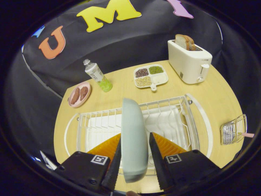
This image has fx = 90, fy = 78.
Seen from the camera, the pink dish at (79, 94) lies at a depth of 20.3 inches.
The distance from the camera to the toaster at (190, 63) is 9.1 inches.
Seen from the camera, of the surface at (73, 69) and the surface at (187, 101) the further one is the surface at (73, 69).
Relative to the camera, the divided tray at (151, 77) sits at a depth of 16.0 inches.
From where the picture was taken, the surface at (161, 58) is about 20.5 inches away.
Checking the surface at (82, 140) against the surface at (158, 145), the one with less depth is the surface at (158, 145).
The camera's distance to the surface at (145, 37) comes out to 15.4 inches.
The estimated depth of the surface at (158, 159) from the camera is 2.7 inches.
